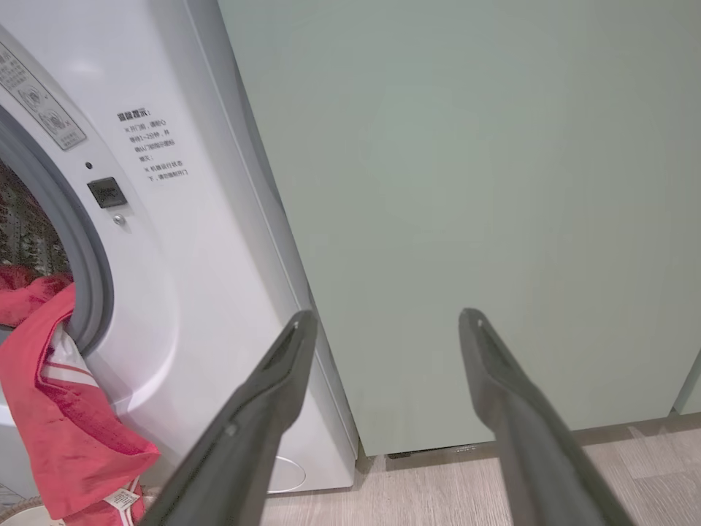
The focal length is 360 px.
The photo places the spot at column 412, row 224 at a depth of 30.5 centimeters.
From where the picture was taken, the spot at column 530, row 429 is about 6.5 centimeters away.
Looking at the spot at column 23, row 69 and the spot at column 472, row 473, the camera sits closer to the spot at column 23, row 69.
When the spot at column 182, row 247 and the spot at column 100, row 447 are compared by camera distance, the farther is the spot at column 100, row 447.
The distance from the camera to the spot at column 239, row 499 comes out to 5.8 centimeters.
